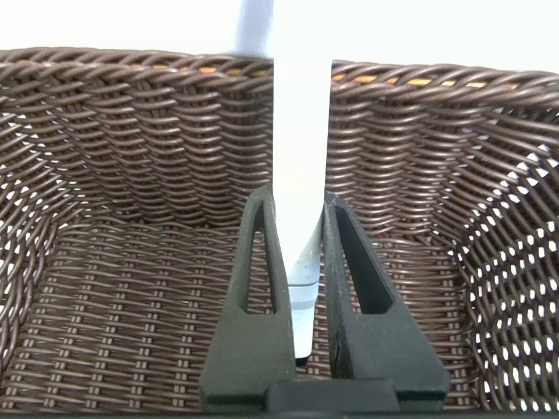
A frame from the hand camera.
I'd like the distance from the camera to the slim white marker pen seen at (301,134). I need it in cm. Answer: That's 11 cm.
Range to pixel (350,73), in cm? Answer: That's 15 cm.
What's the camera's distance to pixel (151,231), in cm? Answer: Somewhere near 22 cm.
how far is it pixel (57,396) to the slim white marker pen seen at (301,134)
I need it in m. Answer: Around 0.17 m, point to point.
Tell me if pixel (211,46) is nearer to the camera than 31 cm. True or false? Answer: True
